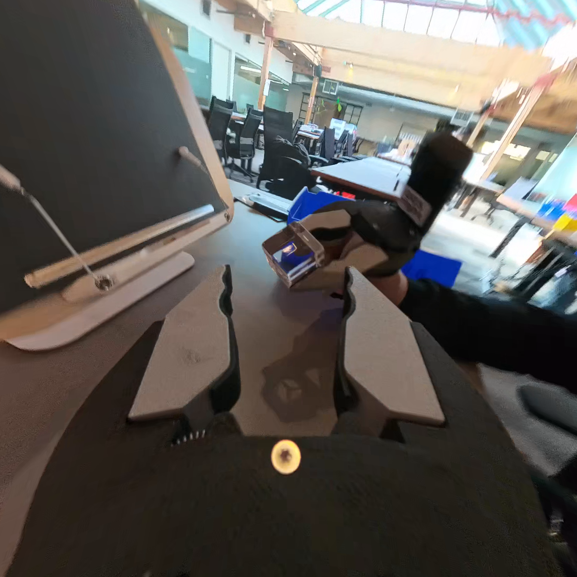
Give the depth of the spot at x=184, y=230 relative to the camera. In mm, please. I'd estimate 271mm.
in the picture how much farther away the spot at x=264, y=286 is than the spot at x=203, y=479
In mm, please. It's 330mm farther away.
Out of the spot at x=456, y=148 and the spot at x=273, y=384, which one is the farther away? The spot at x=273, y=384 is further away.
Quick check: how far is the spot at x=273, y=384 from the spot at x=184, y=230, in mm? My estimate is 193mm.
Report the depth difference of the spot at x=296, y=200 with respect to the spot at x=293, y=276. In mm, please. 250mm more distance.
